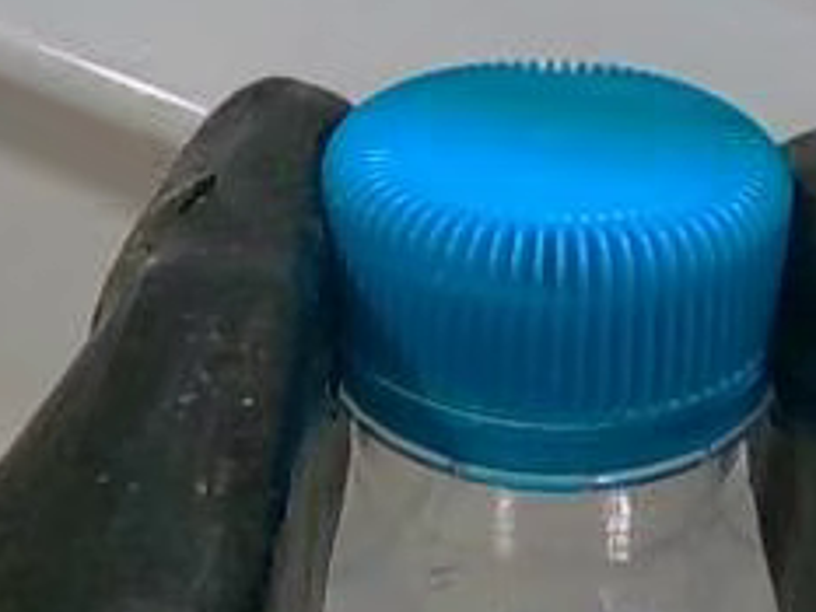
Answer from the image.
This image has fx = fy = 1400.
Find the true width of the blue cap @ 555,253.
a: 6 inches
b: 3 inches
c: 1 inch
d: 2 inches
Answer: c
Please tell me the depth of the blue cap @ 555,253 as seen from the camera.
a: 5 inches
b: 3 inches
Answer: b
